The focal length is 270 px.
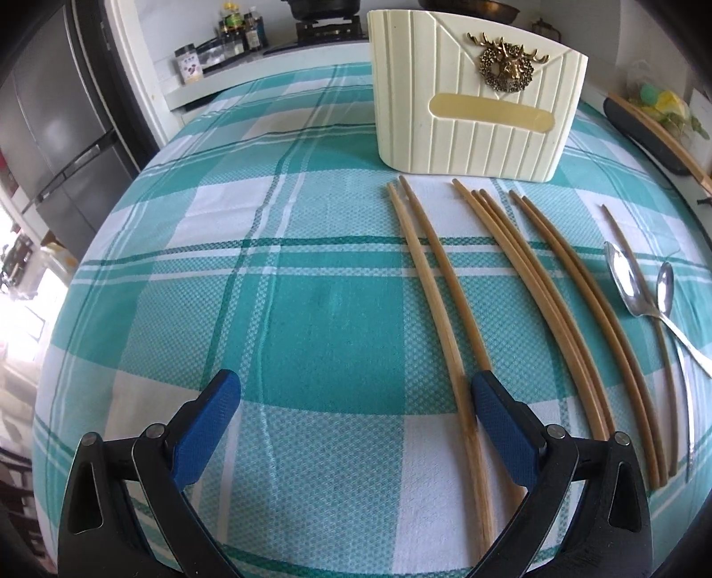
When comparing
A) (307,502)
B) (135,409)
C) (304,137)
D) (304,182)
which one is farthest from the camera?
(304,137)

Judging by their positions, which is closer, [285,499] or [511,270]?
[285,499]

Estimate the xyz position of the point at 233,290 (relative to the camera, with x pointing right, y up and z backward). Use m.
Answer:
(-0.069, 0.002, -0.148)

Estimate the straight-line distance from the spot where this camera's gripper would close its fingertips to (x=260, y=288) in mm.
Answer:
66

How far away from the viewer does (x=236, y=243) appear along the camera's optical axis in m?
0.169

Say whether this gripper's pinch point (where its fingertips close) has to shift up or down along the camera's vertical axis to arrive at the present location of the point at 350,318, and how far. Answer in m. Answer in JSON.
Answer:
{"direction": "up", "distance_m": 0.023}

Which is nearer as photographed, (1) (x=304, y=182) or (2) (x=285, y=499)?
(2) (x=285, y=499)

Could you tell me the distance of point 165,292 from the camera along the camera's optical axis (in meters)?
0.154

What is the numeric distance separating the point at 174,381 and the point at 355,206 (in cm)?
15.4

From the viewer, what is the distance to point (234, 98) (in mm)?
403

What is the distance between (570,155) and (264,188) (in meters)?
0.329

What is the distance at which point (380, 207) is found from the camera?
0.566 feet

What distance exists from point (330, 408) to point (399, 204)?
129 millimetres

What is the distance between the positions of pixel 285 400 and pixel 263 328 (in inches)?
1.55

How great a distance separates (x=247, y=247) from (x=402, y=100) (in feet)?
0.455

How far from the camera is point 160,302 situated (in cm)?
15.0

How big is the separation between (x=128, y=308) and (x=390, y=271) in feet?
0.609

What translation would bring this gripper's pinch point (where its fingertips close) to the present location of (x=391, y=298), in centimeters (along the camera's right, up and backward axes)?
(1.9, 3.3, -0.6)

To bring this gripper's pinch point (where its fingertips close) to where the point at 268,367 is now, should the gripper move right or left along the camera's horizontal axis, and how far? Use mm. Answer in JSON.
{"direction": "left", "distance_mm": 40}

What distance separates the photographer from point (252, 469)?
97 millimetres

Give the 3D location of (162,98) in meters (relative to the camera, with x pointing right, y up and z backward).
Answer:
(-0.469, 0.480, -0.416)

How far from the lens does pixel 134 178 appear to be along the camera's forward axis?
0.556 meters

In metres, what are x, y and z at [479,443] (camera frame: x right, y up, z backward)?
(0.053, -0.063, -0.094)

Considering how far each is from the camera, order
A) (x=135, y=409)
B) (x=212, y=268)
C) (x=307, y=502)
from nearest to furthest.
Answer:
1. (x=307, y=502)
2. (x=135, y=409)
3. (x=212, y=268)

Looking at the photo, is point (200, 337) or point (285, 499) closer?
point (285, 499)

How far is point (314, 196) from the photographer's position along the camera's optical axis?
185 mm

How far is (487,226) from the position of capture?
6.05 inches
